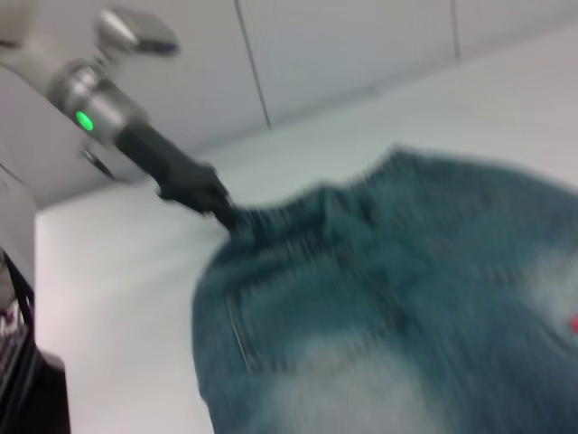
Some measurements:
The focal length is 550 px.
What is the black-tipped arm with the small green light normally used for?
It is a robot arm, used for gripping and moving things.
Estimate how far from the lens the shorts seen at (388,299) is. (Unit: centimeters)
about 42.3 centimeters
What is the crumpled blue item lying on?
A plain white surface
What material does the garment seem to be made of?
It seems to be made of faded denim.
